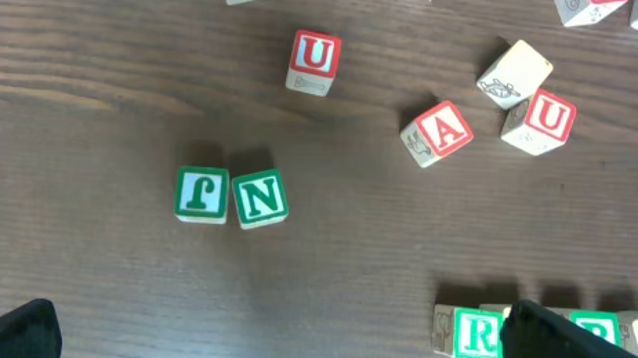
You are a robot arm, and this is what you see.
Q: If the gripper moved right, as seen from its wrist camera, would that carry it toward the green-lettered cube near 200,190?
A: no
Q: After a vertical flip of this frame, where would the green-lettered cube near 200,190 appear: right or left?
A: left
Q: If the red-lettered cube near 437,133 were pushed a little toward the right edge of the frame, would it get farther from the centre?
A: yes
